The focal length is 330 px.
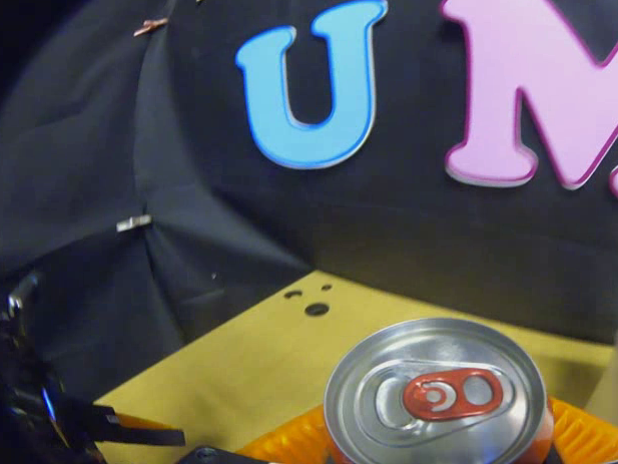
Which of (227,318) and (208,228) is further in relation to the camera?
(227,318)

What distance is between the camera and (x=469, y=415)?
64 mm

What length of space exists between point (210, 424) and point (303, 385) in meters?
0.20

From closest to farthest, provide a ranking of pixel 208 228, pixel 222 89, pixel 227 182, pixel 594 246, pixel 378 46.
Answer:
pixel 594 246 → pixel 378 46 → pixel 222 89 → pixel 227 182 → pixel 208 228

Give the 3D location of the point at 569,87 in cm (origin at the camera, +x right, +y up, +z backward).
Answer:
(24.7, 18.8, -22.4)

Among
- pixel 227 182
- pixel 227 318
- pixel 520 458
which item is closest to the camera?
pixel 520 458

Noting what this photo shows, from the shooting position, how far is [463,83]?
313 mm

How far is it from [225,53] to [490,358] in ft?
2.21

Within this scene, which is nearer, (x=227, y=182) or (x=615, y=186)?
(x=615, y=186)

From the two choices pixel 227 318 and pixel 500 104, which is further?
pixel 227 318

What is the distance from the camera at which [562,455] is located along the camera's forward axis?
0.05 m

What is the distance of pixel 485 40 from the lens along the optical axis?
0.27 meters

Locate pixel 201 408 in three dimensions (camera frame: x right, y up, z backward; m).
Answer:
(-0.231, -0.331, -0.478)

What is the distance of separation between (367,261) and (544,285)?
345 mm

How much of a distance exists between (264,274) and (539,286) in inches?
26.56

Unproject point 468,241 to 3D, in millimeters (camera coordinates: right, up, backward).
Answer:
(233, -13, -432)

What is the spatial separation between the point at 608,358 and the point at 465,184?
0.43m

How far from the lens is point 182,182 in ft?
2.51

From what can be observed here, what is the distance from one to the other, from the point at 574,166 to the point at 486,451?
0.35m

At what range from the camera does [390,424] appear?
72mm

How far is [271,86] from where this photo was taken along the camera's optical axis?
51.2 cm

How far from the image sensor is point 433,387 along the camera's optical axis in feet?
0.24

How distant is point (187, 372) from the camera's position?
22.73 inches
